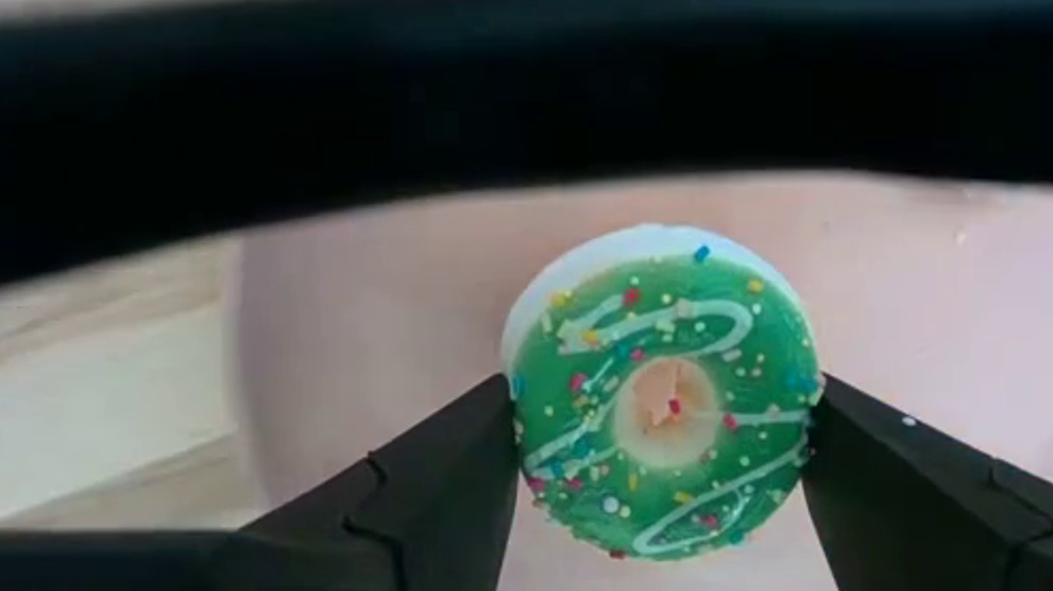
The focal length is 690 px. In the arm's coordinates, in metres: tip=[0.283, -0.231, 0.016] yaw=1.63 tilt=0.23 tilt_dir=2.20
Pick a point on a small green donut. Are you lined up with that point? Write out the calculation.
Small green donut: at (660, 415)
Spot straight below the gripper: (664, 408)
Gap right in the image: about -0.003 m
Gap up in the image: about 0.003 m
Image right, in the arm's axes = (cos(yaw), sin(yaw)) = (cos(1.63), sin(1.63)) = (-0.059, 0.998)
Image up, in the arm's axes = (-sin(yaw), cos(yaw)) = (-0.998, -0.059)
Move = gap right * image right + gap up * image up = -0.003 * (-0.059, 0.998) + 0.003 * (-0.998, -0.059) = (-0.003, -0.003) m
New position = tip + move = (0.283, -0.231) + (-0.003, -0.003) = (0.280, -0.234) m
Length of the move = sqrt((-0.003)^2 + (-0.003)^2) = 0.004 m
Lined up (within 0.02 m)? 0.004 < 0.02, so yes
